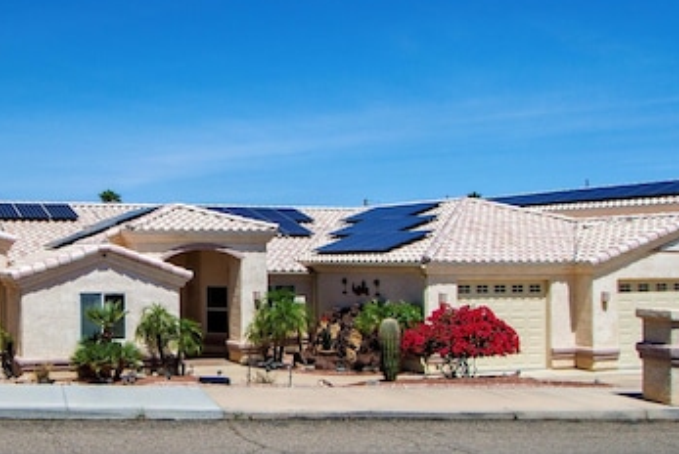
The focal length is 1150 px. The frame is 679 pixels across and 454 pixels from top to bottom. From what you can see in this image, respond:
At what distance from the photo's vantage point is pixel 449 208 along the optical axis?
33549 mm

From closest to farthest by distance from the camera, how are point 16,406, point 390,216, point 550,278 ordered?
point 16,406, point 550,278, point 390,216

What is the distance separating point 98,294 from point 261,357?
561 centimetres

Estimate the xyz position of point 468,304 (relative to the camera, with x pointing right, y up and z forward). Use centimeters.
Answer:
(304, -182, 2728)

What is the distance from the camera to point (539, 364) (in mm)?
27906

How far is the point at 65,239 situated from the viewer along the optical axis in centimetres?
3150

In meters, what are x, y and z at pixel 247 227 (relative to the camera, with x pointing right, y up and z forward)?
(-2.37, -0.03, 29.47)

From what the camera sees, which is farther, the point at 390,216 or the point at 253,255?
the point at 390,216

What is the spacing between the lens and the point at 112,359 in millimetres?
23091

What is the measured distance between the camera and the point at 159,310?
82.8ft

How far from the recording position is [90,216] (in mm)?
37310

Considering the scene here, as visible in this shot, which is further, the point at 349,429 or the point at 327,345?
the point at 327,345

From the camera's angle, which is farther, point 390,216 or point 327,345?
point 390,216

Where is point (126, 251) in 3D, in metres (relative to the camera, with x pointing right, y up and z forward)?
(-4.81, -0.55, 25.76)

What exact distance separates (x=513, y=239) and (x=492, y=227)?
1225 millimetres

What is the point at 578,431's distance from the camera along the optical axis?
50.7ft

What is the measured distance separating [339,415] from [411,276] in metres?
12.9

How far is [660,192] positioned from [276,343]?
1349cm

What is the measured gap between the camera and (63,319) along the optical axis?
2505 centimetres

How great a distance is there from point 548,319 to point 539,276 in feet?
3.53

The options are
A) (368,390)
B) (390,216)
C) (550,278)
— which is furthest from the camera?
(390,216)

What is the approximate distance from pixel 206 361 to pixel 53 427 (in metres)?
16.6

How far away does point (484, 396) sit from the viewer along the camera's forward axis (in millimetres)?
17893
